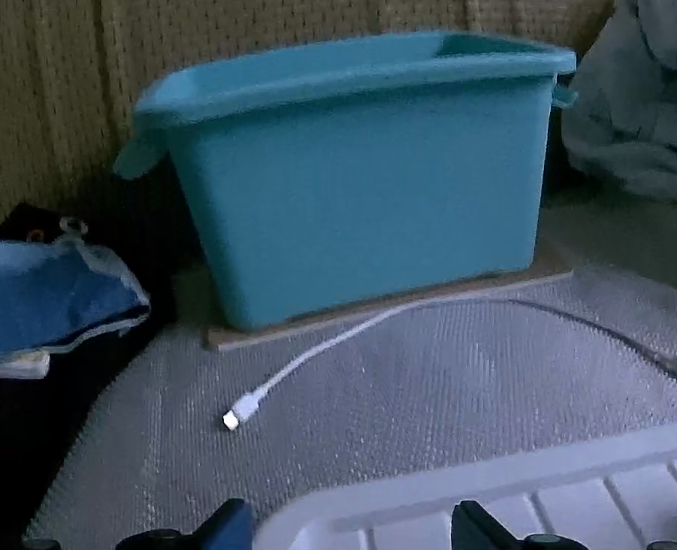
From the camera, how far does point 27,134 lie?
464mm

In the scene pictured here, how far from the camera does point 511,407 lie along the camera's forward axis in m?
0.26

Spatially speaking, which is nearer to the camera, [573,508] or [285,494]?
[573,508]

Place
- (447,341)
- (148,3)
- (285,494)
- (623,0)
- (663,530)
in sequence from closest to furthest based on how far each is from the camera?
1. (663,530)
2. (285,494)
3. (447,341)
4. (623,0)
5. (148,3)

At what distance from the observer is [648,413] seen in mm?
245

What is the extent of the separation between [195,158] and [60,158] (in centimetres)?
26.7

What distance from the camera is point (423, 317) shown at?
13.58 inches

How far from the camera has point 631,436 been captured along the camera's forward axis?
0.694ft

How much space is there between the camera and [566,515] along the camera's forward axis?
19.0 centimetres

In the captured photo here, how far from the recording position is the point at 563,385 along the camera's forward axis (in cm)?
27.4

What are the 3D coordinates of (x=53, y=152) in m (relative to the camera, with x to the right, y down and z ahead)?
(-0.264, -0.124, 0.474)

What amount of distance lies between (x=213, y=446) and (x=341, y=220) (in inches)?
5.76

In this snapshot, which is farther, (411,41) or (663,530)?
(411,41)

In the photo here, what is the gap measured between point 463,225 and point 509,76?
9.9 cm

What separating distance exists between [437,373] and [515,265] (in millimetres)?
122

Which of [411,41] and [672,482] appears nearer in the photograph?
[672,482]

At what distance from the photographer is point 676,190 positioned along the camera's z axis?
39.8 centimetres

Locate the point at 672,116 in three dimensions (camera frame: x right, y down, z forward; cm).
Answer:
(26.6, -14.1, 38.8)

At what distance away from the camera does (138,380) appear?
0.33 metres

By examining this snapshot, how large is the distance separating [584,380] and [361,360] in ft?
0.41

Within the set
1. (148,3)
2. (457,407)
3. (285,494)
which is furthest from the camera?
(148,3)

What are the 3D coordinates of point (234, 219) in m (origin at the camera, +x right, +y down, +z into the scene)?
(-0.058, -0.032, 0.312)

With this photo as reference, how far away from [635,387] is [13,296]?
0.38 metres
